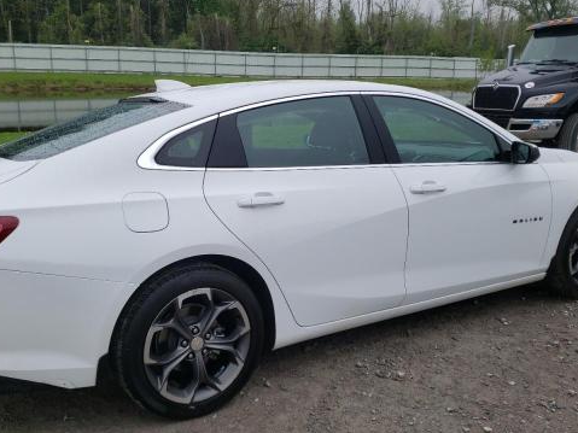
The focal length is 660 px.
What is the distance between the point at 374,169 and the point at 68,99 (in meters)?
23.0

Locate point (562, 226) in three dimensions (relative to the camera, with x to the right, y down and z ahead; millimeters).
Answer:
(1819, 67, 4493)

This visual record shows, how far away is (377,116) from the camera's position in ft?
12.4

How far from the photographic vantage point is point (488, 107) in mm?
10631

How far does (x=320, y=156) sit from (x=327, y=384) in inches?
47.6

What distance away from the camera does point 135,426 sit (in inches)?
119

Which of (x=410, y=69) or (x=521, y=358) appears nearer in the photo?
(x=521, y=358)

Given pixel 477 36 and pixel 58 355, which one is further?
pixel 477 36

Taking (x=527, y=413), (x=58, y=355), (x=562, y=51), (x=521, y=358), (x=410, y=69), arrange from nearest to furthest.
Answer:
(x=58, y=355), (x=527, y=413), (x=521, y=358), (x=562, y=51), (x=410, y=69)

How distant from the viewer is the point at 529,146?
423 centimetres

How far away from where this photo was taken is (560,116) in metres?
10.1

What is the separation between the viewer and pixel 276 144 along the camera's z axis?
3.48m

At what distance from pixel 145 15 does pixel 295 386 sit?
6200 cm

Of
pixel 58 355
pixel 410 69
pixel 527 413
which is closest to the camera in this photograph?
pixel 58 355

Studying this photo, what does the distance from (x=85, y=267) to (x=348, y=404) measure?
4.81ft

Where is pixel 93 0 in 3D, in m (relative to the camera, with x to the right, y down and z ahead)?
(-19.09, -21.06, 64.62)

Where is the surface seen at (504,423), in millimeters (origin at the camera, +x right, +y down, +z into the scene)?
(1009, 972, 3110)

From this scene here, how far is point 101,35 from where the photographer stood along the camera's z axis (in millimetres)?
53686

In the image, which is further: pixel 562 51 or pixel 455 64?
pixel 455 64

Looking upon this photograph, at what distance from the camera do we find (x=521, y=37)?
44083 millimetres

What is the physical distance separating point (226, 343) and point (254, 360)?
7.8 inches

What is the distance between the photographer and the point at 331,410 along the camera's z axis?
3211 millimetres

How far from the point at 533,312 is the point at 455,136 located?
1.34m
